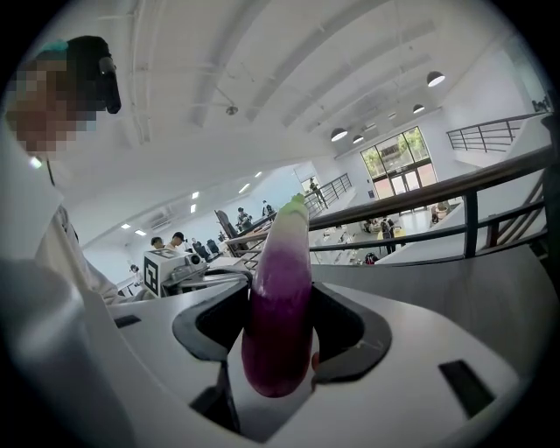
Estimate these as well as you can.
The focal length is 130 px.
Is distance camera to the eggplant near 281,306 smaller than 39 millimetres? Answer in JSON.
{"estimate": false}
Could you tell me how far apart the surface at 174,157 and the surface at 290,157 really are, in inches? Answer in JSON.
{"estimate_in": 134.9}
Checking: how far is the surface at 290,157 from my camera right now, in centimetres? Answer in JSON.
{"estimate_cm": 432.1}
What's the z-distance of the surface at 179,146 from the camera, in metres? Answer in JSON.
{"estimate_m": 2.137}
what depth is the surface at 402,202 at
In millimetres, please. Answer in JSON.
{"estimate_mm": 483}
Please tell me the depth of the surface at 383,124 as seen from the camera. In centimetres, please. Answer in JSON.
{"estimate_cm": 447.3}
